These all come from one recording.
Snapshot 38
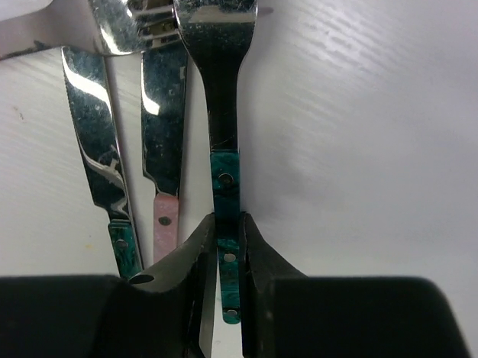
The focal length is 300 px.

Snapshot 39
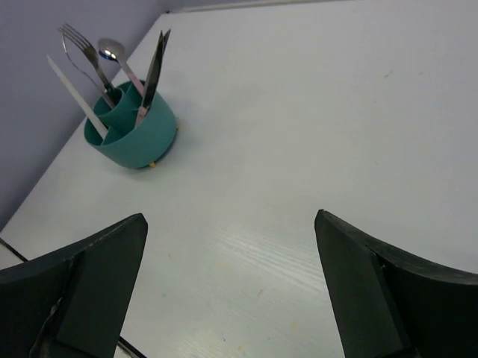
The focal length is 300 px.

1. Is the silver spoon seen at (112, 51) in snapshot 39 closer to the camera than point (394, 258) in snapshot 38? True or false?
false
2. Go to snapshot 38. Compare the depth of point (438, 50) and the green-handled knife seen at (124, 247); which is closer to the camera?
point (438, 50)
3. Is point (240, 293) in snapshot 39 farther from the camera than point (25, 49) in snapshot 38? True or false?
true
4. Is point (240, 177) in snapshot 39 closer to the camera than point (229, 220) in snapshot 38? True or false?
false
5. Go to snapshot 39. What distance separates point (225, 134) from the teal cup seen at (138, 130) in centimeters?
14.4
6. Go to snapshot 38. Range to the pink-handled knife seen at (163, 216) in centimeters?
15.0
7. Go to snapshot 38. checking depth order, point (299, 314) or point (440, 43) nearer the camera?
point (299, 314)
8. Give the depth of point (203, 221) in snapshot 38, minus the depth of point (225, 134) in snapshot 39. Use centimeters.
-38.9
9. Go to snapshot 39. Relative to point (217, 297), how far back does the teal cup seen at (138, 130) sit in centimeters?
8.7
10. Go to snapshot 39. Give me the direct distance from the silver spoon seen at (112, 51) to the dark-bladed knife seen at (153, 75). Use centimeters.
15.8
